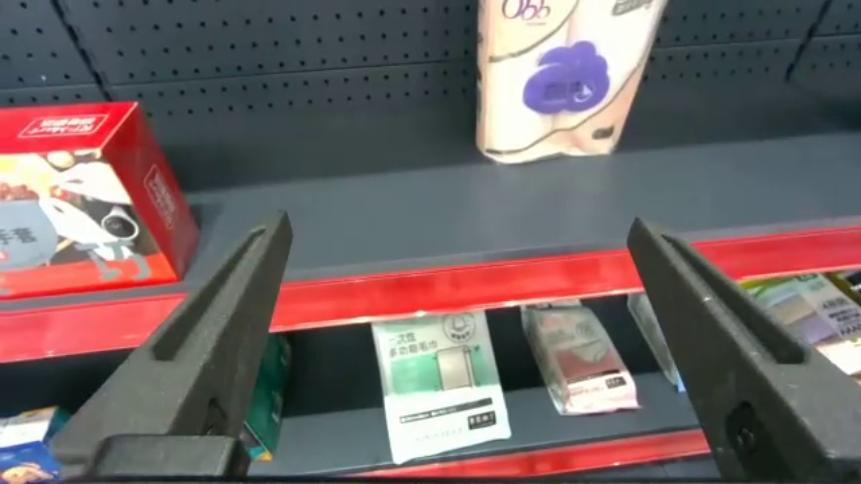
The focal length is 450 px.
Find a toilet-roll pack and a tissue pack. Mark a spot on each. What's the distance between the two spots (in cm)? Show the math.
Toilet-roll pack: pixel (563, 47), depth ≈ 37.7 cm
Tissue pack: pixel (97, 222), depth ≈ 31.0 cm
Difference across the image ≈ 37.2 cm
Depth difference = 37.7 - 31.0 = 6.7 cm
Total distance = √(difference across the image² + depth difference²) = √(37.2² + 6.7²) = 37.8 cm
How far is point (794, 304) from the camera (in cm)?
75.0
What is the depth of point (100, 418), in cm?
7.1
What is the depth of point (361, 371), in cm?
75.8
